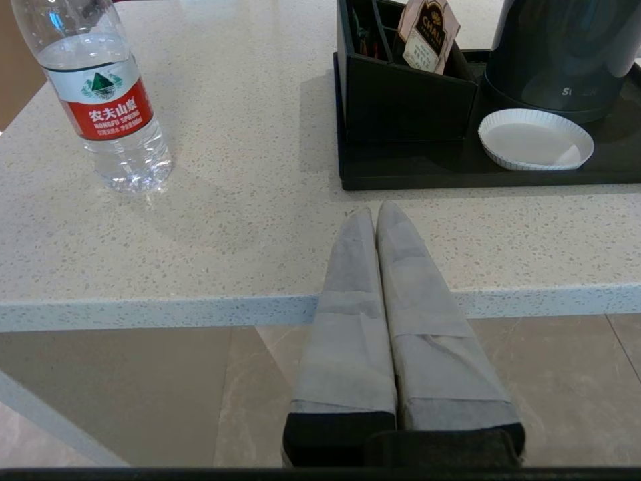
> Compute the depth of the bottle near (x=107, y=107) in camera coordinates. In centimetres, please.
I'd say 31.6 cm.
> What's the distance to the spot at pixel (x=18, y=216) from the camera position? In centimetres, please.
It's 37.8 cm away.
> please estimate depth for the spot at pixel (x=338, y=106)
In centimetres, please.
I'd say 45.1 cm.
